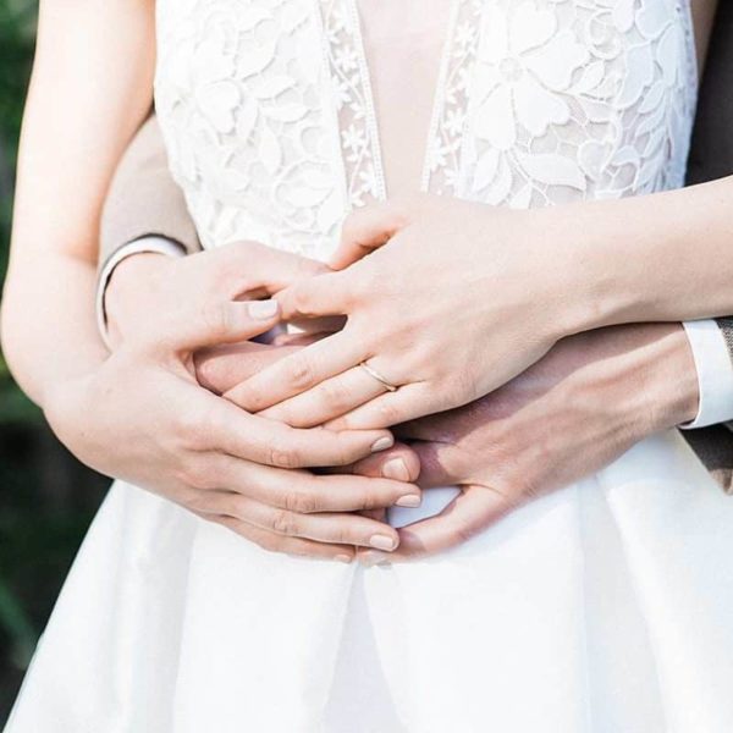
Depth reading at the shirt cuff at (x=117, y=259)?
0.868 m

